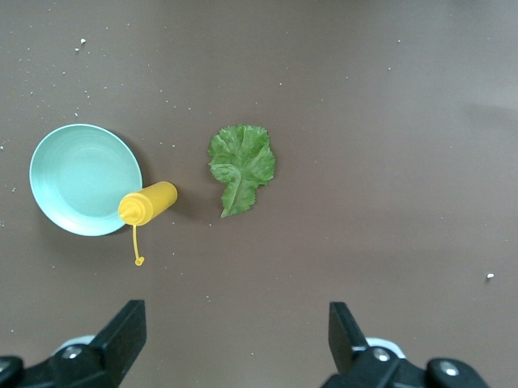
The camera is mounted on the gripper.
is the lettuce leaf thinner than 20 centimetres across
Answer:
Yes
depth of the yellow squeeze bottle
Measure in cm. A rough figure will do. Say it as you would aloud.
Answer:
Forty-two centimetres
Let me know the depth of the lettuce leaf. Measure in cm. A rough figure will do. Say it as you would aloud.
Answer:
Fifty-five centimetres
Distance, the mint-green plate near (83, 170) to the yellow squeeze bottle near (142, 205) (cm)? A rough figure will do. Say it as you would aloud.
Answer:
Twenty-two centimetres
